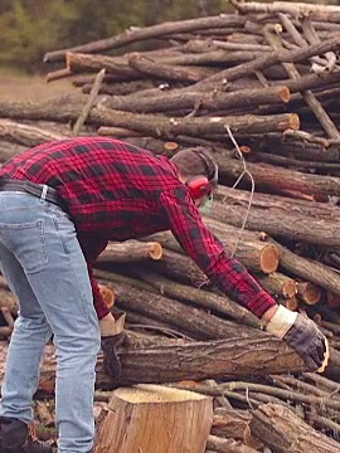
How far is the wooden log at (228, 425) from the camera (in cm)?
1084.4
